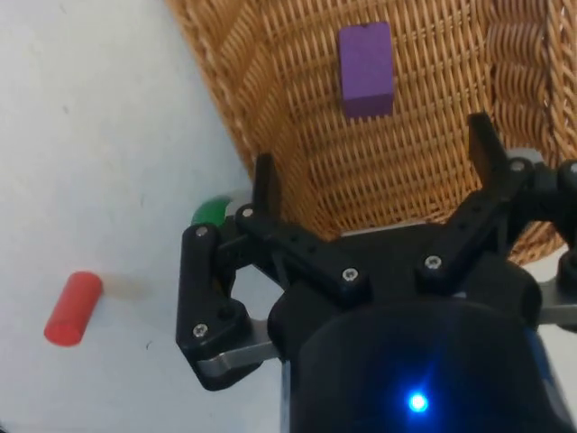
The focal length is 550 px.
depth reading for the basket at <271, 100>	341 millimetres
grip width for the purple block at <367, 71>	31 millimetres
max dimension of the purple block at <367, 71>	55 millimetres
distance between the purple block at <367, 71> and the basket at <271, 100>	61 millimetres
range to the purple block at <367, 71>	320 millimetres
